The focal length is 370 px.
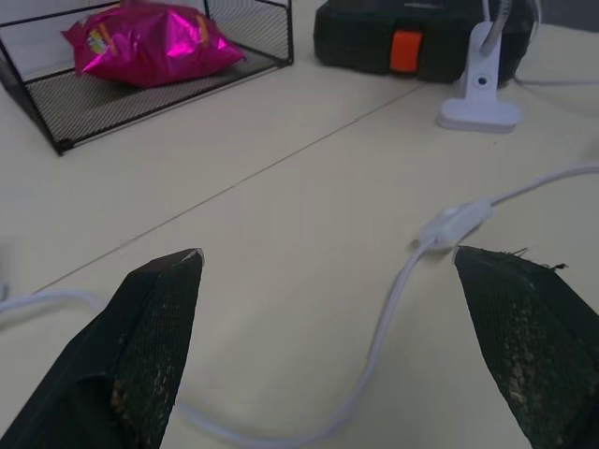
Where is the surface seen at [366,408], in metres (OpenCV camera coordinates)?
(0.030, 0.082, 0.165)

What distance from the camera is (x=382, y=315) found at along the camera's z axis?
0.206 meters

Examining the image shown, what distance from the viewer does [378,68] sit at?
0.416 m

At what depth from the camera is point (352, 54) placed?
0.414m

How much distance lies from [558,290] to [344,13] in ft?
1.324

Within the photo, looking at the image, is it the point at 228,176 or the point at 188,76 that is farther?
the point at 188,76

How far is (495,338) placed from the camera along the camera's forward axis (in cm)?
8.2

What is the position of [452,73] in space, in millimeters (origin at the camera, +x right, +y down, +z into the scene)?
(162, -163, 388)

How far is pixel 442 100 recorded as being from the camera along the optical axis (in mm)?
388

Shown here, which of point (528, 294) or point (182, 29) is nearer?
point (528, 294)

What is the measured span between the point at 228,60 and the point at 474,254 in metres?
0.418

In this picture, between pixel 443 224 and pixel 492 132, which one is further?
pixel 492 132

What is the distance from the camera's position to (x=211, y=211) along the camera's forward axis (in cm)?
27.9

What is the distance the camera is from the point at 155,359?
69 millimetres

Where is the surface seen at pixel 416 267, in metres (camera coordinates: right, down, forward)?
(0.074, 0.026, 0.232)

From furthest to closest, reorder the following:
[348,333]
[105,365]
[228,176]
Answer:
1. [228,176]
2. [348,333]
3. [105,365]

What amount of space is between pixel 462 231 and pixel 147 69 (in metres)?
0.377

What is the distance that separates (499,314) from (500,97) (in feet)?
1.280

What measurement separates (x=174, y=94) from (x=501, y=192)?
0.345 meters

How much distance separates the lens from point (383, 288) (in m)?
0.221

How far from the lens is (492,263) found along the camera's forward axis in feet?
0.276

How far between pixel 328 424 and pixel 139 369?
0.124 m

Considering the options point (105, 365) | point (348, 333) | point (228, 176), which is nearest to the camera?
point (105, 365)
